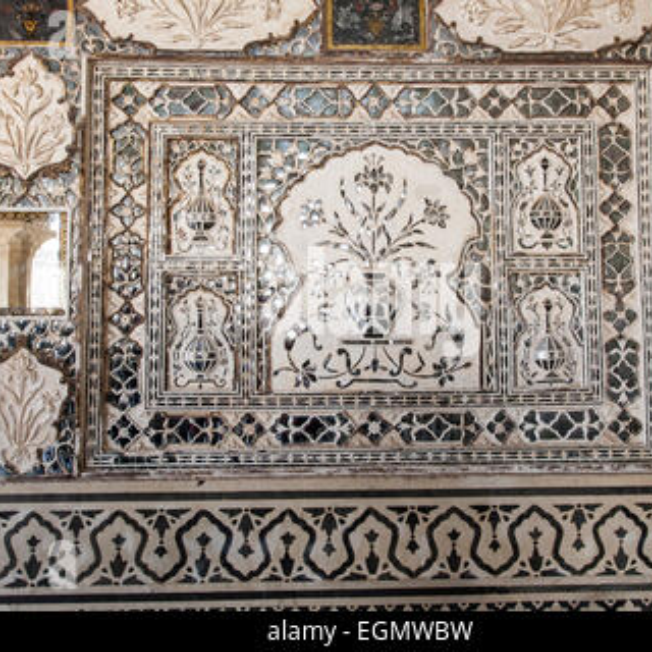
The carved white leaf relief at (x=29, y=121) lies at roughly 1.6 m from the camera.
The decorative corner medallion at (x=21, y=408) lies at roughly 1.6 m from the camera.
Point (x=129, y=408) lies at roughly 1.6 m from the camera.
Point (x=410, y=304) lies at roughly 1.7 m from the camera.
Point (x=182, y=331) lies at roughly 1.7 m from the camera.
Point (x=549, y=72) lies at roughly 1.7 m from the camera.
